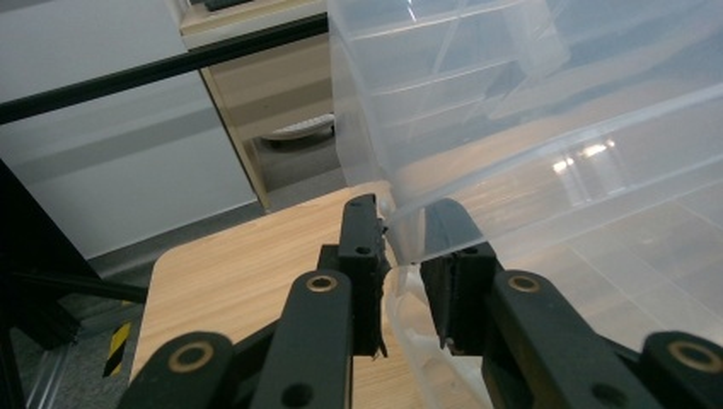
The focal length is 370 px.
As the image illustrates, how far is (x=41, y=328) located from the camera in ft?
3.70

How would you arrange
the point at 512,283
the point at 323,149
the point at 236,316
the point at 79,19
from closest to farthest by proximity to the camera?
the point at 512,283
the point at 236,316
the point at 79,19
the point at 323,149

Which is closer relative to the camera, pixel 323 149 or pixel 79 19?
pixel 79 19

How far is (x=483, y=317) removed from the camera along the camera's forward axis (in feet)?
0.27

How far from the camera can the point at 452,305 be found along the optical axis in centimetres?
8.2

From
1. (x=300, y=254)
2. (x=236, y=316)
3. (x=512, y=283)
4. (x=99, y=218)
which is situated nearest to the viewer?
(x=512, y=283)

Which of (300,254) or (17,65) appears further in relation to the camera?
(17,65)

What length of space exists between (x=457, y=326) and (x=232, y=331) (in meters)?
0.32

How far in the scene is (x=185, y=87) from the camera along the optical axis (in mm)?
1226

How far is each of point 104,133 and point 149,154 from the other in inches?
5.58

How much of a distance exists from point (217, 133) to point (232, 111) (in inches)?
3.84

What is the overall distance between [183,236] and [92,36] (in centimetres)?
74.1

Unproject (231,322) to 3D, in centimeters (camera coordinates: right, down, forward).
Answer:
(-12.9, 11.8, 36.3)

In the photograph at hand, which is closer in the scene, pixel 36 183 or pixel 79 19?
pixel 79 19

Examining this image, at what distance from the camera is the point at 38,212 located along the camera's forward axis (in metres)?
1.06

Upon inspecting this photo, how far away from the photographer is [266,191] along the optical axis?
1.69 meters

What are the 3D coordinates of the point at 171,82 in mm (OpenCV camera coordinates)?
(-626, -396, 1207)

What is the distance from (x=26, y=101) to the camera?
2.799 feet

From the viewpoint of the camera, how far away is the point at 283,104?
1.38m

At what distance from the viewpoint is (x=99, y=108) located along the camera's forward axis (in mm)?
1177

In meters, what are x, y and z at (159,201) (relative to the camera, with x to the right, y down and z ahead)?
(-0.764, -0.005, 1.389)

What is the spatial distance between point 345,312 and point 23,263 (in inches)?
57.31

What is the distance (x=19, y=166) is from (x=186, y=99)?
56.5 cm
